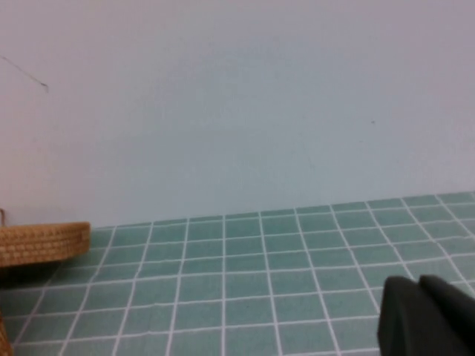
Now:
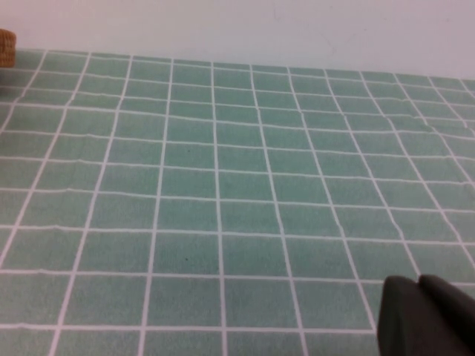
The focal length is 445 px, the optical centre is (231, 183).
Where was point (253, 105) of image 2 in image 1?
[302, 249]
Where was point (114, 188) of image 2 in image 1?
out of view
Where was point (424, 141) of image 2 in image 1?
out of view
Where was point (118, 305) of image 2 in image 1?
out of view
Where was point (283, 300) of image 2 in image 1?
out of view
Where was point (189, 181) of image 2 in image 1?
[251, 339]
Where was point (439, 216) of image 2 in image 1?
out of view
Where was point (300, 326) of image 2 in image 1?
out of view
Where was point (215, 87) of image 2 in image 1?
[265, 236]
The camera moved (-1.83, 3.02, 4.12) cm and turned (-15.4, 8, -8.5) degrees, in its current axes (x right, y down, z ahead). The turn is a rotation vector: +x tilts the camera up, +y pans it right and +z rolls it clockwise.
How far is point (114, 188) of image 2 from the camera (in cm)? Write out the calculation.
In image 1: out of view, so can't triangulate
Estimated depth ≈ 40.4 cm
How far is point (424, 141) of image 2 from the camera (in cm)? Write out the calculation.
In image 1: out of view, so can't triangulate
Estimated depth ≈ 54.3 cm
